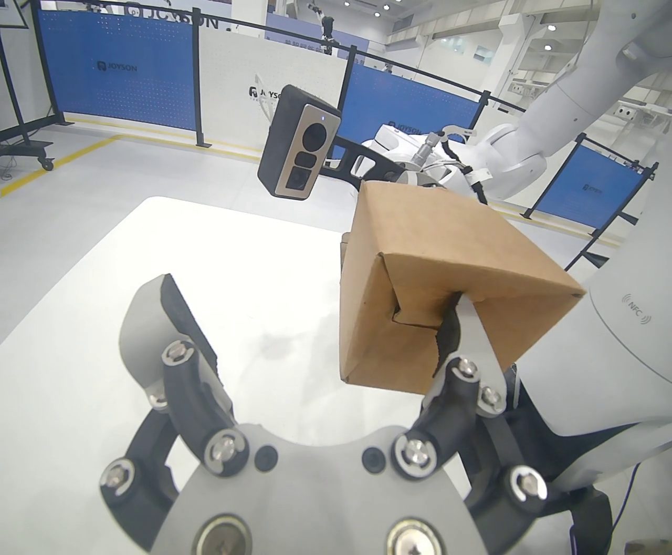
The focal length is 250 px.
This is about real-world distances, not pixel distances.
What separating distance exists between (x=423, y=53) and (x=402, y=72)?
240.8 cm

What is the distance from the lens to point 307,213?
6.936 ft

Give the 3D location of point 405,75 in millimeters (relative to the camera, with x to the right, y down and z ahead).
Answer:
(876, -2144, 2500)

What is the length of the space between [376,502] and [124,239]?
0.588 metres

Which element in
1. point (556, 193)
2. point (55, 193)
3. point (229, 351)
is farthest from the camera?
point (556, 193)

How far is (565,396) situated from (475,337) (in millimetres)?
409

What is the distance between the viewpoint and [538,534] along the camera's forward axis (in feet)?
1.489

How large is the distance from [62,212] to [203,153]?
1.563m

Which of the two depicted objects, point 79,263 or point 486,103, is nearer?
point 79,263

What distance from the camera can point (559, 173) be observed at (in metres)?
3.121

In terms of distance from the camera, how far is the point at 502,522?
5.0cm

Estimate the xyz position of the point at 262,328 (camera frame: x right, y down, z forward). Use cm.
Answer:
(-9.3, 7.3, 39.6)

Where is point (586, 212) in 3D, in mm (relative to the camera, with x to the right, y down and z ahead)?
(3962, -1048, 3473)

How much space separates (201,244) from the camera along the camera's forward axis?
0.513m

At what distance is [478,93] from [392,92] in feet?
3.323

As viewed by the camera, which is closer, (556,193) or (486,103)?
(486,103)

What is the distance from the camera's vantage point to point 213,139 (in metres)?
2.739

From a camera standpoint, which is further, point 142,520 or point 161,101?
point 161,101

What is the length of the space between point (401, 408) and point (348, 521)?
13.84 inches

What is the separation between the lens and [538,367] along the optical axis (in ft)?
1.276

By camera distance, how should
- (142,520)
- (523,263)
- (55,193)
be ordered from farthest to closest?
1. (55,193)
2. (523,263)
3. (142,520)

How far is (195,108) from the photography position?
250.3 cm

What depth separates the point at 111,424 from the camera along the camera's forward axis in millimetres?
252
